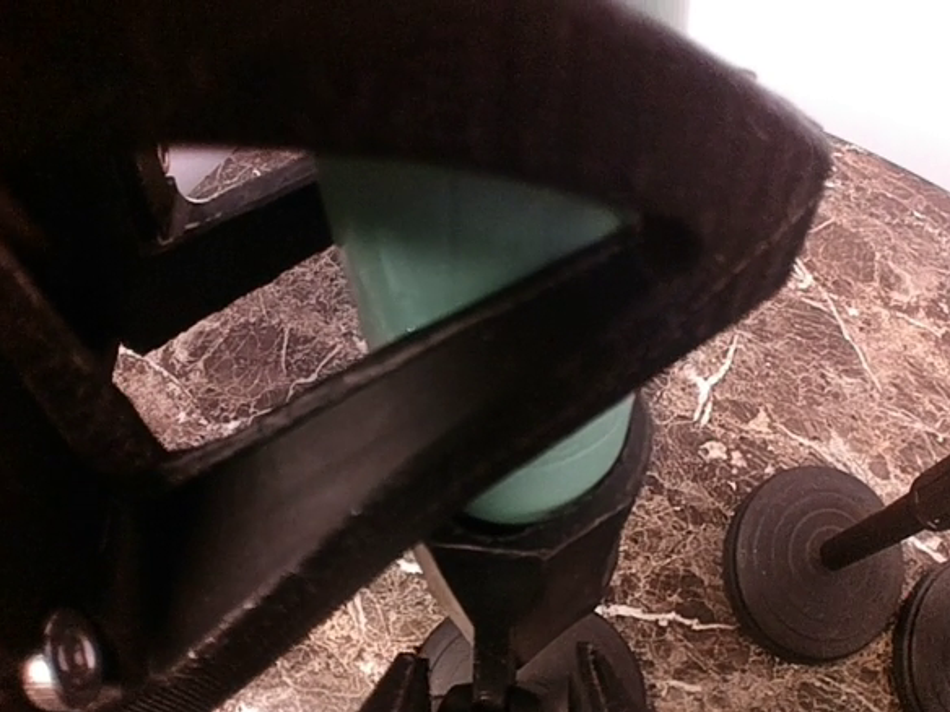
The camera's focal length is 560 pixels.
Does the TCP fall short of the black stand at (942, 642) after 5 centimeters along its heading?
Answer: Yes.
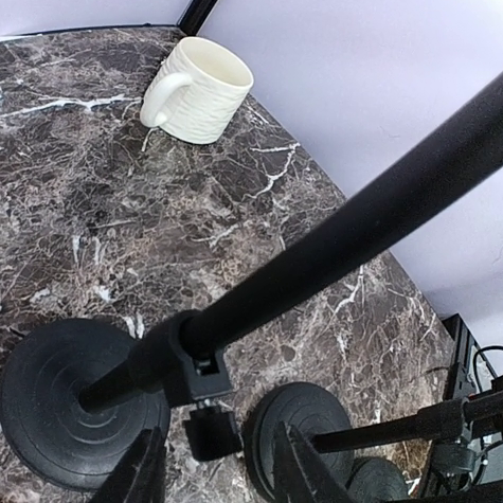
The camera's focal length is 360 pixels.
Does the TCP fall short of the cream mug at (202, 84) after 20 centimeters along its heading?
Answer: Yes.
